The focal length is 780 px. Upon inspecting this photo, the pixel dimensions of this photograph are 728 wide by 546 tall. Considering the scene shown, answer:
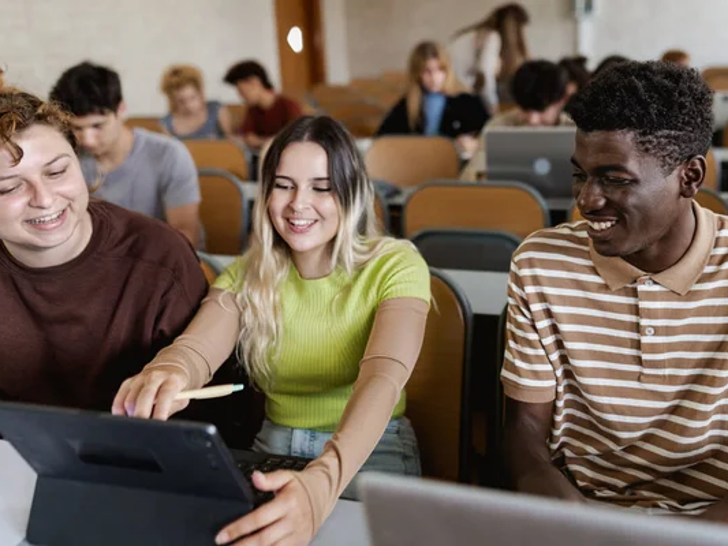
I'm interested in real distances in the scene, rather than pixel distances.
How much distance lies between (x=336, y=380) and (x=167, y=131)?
3.99 metres

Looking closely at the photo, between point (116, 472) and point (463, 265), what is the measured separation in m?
1.54

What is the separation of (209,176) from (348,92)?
549cm

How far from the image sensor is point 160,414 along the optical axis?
3.89ft

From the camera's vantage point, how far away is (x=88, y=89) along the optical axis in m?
2.69

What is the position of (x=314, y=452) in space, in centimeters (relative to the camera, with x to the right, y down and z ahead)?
(-10, 36, 158)

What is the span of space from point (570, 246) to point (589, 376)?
0.21m

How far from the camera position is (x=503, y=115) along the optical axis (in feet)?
12.9

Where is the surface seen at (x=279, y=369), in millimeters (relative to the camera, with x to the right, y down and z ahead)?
(-170, 193, 1571)

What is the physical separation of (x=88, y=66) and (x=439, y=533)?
2539 millimetres

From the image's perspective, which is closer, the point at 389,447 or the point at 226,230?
the point at 389,447

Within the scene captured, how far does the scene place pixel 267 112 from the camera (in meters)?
5.23

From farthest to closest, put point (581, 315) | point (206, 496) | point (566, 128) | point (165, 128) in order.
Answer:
point (165, 128) > point (566, 128) > point (581, 315) > point (206, 496)

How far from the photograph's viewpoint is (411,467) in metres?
1.58

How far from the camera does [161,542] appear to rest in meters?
1.01

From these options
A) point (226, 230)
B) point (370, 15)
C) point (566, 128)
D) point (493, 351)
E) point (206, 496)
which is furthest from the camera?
point (370, 15)

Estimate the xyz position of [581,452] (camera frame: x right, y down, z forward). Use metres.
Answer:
(0.37, 0.30, 1.32)

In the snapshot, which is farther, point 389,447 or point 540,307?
point 389,447

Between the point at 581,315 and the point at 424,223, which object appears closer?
the point at 581,315

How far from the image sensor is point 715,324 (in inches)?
45.9

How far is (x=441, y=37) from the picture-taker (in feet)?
31.9

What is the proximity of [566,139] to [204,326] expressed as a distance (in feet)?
5.11

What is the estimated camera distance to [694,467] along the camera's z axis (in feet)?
4.06
